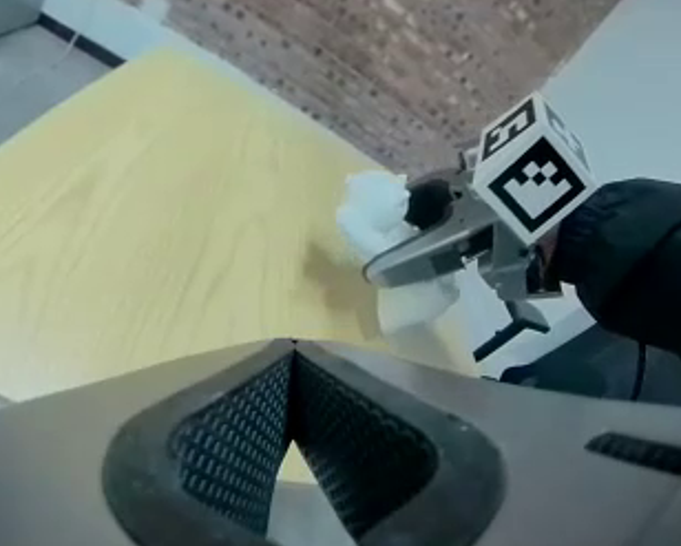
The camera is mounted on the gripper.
camera range to the spot at (376,343): 0.379 m
the spot at (582,173) ↔ the spot at (381,118) distance: 1.672 m
straight-line distance the spot at (376,343) to the spot at (503,14): 1.764 m
the spot at (582,173) observed depth: 0.195 m
the spot at (503,14) range from camera: 1.270 m
range the spot at (545,228) to the spot at (208,217): 0.293 m
the spot at (248,257) camera depth: 0.325 m
